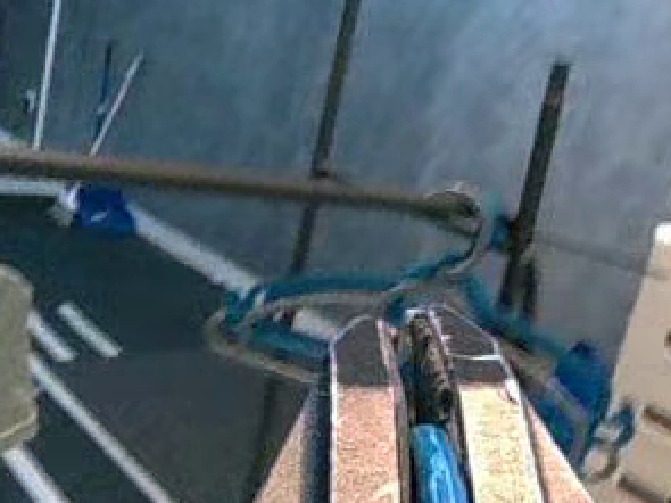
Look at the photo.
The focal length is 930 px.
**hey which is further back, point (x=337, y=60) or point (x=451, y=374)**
point (x=337, y=60)

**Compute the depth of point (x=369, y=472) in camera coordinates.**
79 millimeters

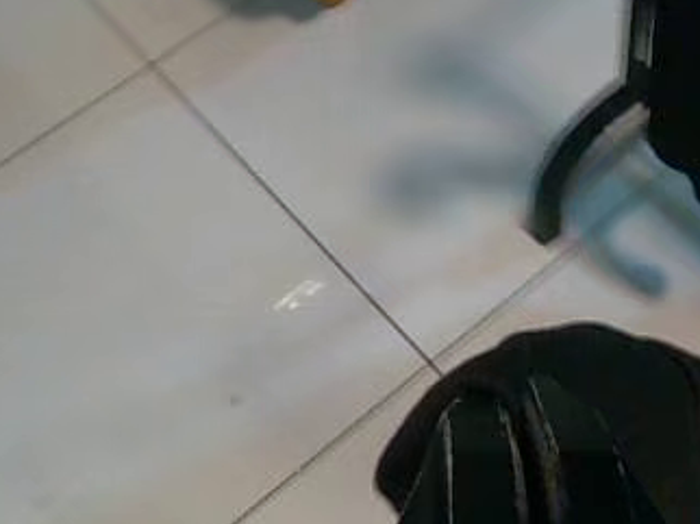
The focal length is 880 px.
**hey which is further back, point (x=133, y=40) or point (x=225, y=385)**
point (x=133, y=40)

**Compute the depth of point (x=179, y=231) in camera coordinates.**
923 millimeters

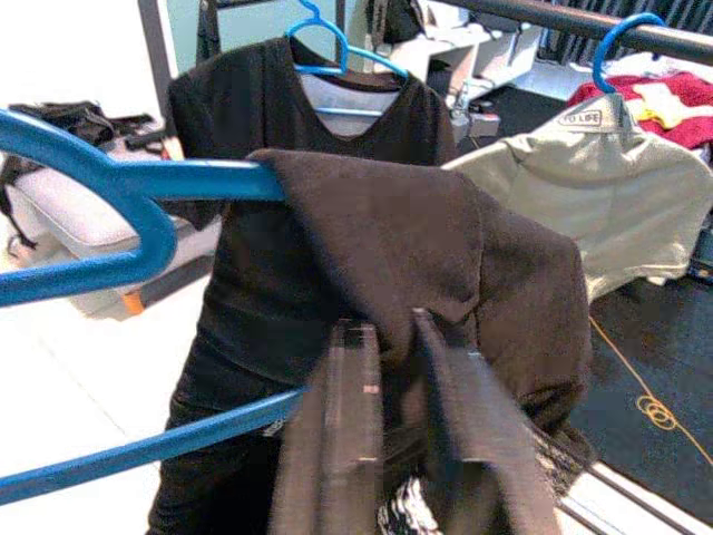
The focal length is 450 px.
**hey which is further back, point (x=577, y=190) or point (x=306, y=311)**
point (x=577, y=190)

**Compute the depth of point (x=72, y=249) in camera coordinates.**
1014 millimeters

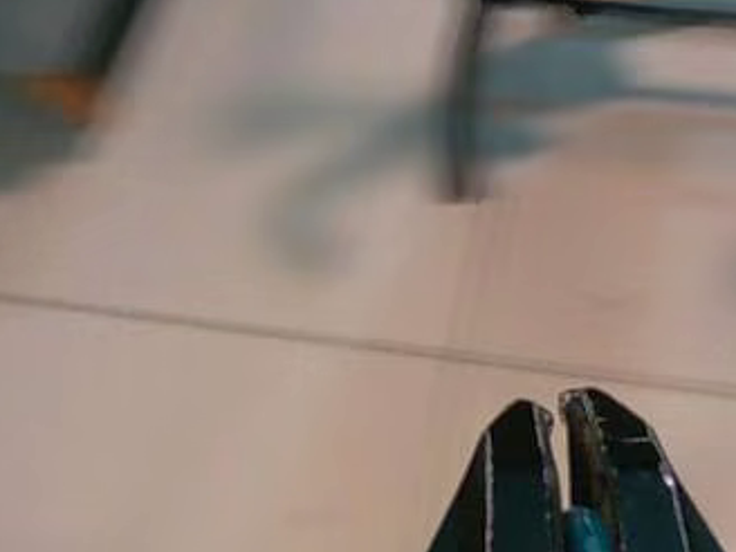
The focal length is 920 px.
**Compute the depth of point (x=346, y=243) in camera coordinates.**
904 millimeters

